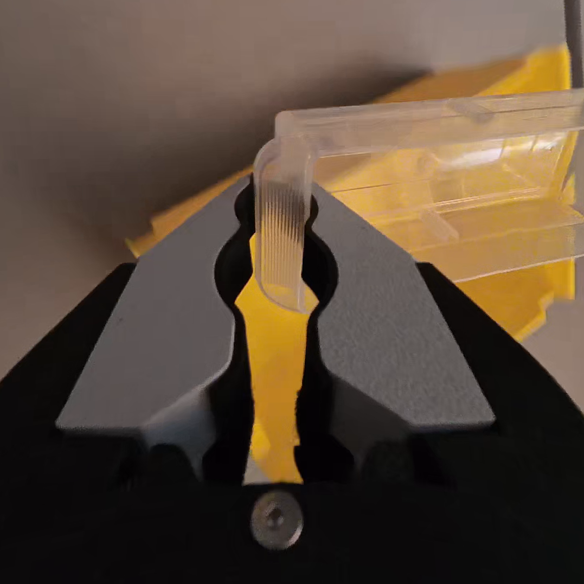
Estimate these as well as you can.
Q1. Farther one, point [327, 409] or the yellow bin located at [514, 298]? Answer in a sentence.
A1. The yellow bin located at [514, 298] is further.

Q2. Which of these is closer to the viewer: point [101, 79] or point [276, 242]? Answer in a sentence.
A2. That would be point [276, 242].

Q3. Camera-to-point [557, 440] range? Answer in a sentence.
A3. The camera is 6.8 cm from point [557, 440].

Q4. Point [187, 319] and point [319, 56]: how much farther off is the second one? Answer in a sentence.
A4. My estimate is 20.6 cm.

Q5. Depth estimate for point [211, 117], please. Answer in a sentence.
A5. Its depth is about 27.3 cm.

